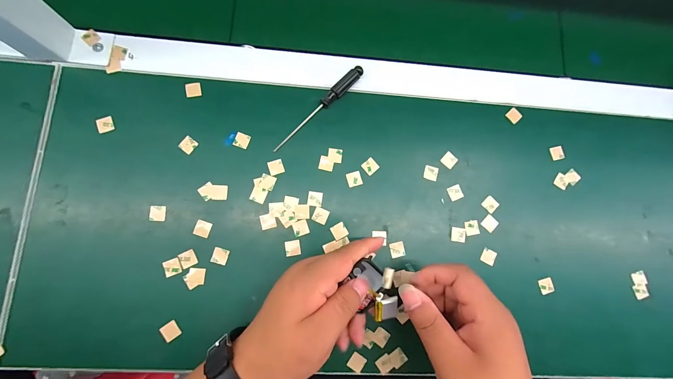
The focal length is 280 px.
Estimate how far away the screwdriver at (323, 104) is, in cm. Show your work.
Opposite edges: (273, 152), (362, 67)
Physical span parallel to the image plane ~ 13.5 cm
Apparent span = sqrt((362 - 273)**2 + (152 - 67)**2) = 123 px
Depth = focal length * physical span / apparent span = 280 * 13.5 / 123 = 30.7 cm
